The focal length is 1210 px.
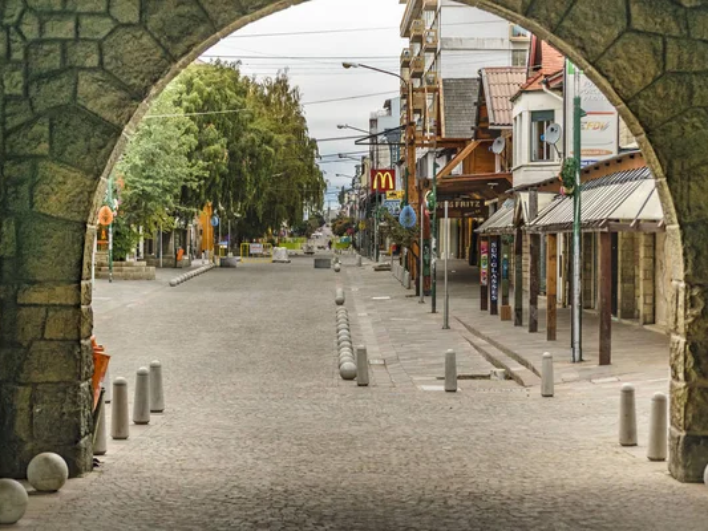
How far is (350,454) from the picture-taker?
1109 cm

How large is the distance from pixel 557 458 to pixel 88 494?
4.21 metres

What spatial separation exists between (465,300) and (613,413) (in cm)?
2114

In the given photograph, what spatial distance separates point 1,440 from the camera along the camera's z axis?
9.57m

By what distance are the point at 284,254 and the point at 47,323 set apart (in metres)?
60.7

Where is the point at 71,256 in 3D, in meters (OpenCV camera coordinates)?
(-2.25, -0.07, 9.61)

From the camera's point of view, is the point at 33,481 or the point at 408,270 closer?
the point at 33,481

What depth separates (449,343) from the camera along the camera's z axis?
75.5 ft

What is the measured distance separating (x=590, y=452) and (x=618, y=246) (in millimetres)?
15668

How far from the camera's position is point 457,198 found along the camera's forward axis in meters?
43.5

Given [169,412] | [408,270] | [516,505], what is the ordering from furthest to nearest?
1. [408,270]
2. [169,412]
3. [516,505]

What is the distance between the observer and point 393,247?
75297mm

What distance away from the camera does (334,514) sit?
8470mm

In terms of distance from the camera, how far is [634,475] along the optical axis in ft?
32.7

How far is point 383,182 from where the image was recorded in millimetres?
63491

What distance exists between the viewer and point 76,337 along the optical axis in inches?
378

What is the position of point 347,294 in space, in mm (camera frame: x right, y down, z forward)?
(-214, 922, 38971)

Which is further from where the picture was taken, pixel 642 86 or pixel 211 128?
pixel 211 128

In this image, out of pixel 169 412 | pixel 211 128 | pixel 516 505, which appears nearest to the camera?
pixel 516 505

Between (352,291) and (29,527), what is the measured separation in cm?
3239

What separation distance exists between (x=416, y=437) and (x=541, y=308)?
19071 millimetres

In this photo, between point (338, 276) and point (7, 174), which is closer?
point (7, 174)

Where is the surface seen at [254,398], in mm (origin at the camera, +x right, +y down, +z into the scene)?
(-1274, 1707, 15447)
